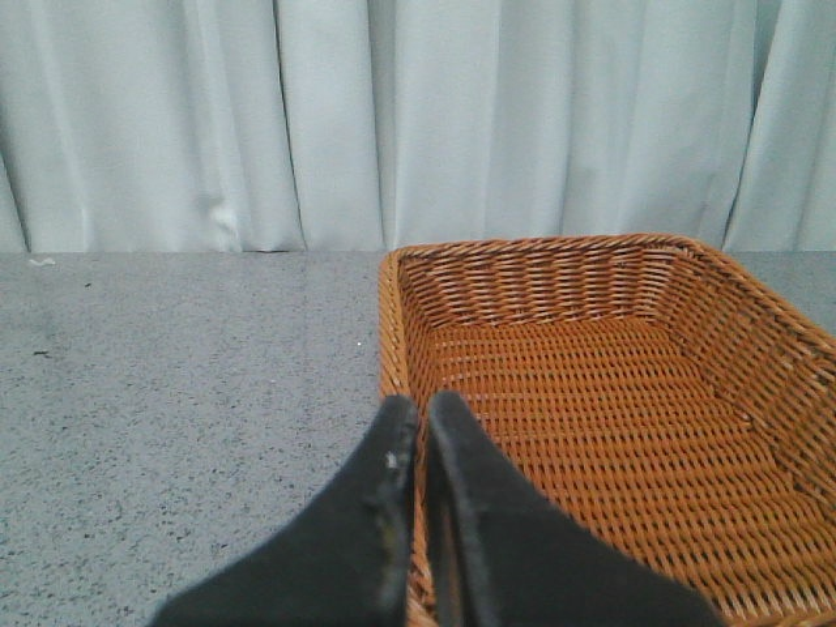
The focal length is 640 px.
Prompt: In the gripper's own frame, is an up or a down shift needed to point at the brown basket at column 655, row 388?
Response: Down.

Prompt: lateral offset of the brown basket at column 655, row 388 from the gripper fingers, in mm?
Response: Right 151 millimetres.

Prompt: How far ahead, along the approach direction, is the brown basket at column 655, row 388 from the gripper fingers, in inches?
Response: Approx. 10.0 inches.

